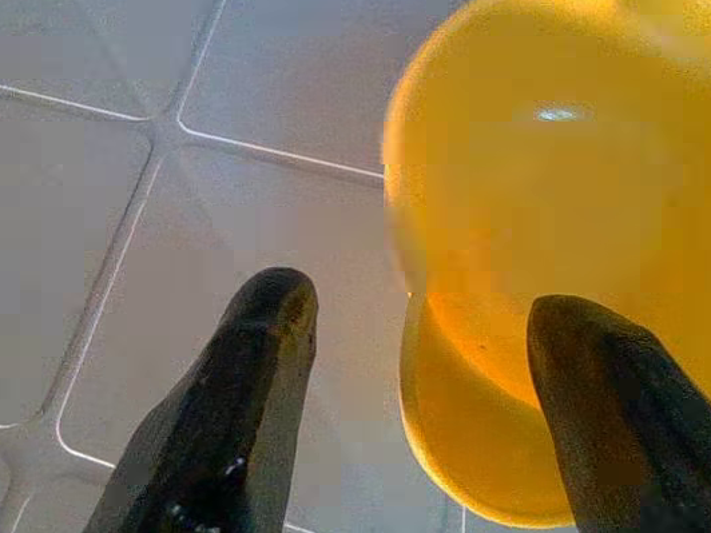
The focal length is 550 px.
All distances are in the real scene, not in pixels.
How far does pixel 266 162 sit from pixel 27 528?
0.404ft

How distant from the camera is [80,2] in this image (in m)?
0.232

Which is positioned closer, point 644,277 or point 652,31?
point 652,31

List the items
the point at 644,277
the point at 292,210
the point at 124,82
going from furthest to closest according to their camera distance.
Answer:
the point at 124,82 > the point at 292,210 > the point at 644,277

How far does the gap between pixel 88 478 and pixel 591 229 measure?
0.152m

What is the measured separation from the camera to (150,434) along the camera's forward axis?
0.066 m

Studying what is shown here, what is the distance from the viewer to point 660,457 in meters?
0.060

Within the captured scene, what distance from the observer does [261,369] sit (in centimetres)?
7.0

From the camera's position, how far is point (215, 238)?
17.5 cm

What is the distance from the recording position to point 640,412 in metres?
0.065

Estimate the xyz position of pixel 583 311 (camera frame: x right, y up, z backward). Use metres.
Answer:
(0.038, -0.008, -0.088)

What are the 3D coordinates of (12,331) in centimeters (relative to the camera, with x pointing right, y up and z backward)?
(-10.0, -1.9, -16.4)

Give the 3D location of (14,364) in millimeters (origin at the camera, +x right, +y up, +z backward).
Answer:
(-97, -28, -160)

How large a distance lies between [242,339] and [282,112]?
139mm

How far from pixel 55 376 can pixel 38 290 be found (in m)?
0.029

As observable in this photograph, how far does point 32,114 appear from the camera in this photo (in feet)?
0.670

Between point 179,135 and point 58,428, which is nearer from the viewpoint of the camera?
point 58,428

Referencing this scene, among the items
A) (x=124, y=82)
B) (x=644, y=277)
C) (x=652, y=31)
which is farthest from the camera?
(x=124, y=82)

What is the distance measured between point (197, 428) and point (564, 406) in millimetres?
55

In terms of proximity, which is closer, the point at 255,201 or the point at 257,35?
the point at 255,201

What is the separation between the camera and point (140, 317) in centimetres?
16.3

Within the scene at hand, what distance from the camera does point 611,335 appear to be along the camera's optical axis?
7.6 cm

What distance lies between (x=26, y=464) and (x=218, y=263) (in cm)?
7.2
